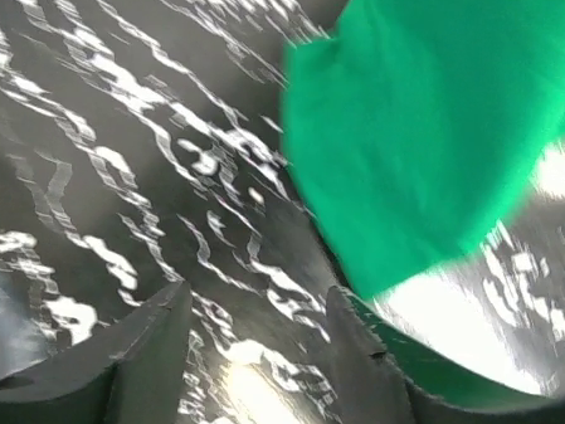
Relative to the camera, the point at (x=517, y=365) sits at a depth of 0.364 m.
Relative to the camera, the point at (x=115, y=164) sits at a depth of 0.397 m.
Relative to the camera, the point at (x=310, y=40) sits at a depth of 0.407 m.
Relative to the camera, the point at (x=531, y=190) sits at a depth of 0.385 m.
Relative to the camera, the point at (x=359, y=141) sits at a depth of 0.365 m.
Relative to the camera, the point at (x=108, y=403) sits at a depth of 0.066 m.
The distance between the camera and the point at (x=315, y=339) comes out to 0.371 m.
